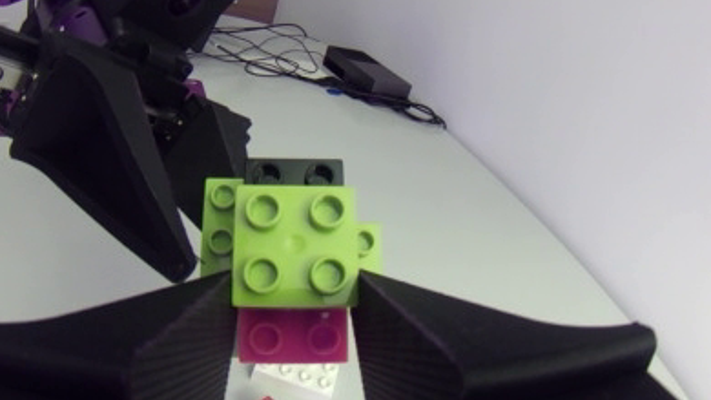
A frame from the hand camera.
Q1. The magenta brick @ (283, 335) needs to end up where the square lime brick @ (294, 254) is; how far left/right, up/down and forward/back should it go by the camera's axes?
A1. right: 0.3 centimeters / up: 2.4 centimeters / back: 0.3 centimeters

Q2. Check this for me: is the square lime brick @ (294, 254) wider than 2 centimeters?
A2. yes

